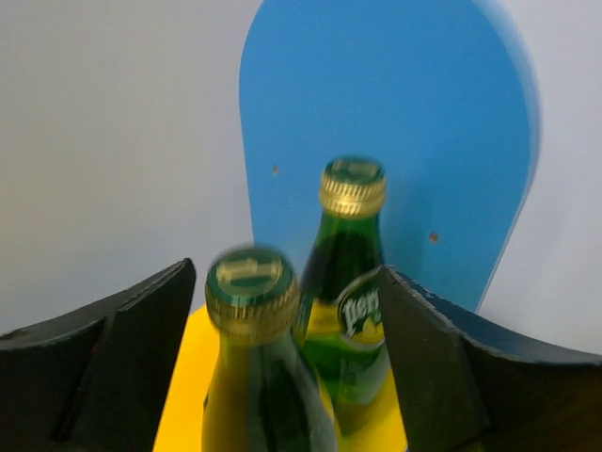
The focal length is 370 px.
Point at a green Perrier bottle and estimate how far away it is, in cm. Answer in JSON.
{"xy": [340, 322], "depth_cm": 17.5}
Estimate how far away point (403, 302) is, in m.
0.12
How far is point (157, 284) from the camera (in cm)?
11.6
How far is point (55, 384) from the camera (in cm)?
6.8
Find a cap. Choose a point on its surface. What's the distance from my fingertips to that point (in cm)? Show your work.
Where the fingertips would meet: at (284, 272), depth ≈ 14.9 cm
Cap: at (352, 190), depth ≈ 14.6 cm
Ahead = object depth − fingertip depth = 14.6 − 14.9 = -0.3 cm
Right of the fingertips ≈ 2.7 cm
Down from the fingertips ≈ -3.3 cm
Straight-line distance = √(ahead² + right² + down²) = √((-0.3)² + 2.7² + (-3.3)²) = 4.3 cm
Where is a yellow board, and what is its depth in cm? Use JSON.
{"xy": [179, 435], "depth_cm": 24.1}
